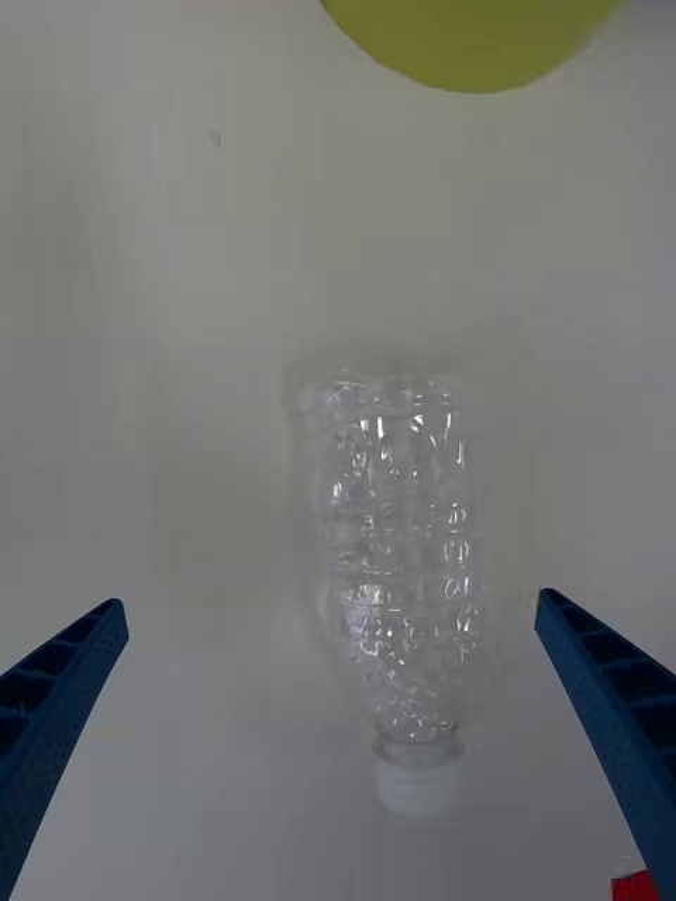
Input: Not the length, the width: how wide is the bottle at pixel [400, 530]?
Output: 7.0 cm.
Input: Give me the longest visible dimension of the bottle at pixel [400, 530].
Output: 18.7 cm.
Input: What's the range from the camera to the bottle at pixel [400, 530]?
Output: 23.0 cm.
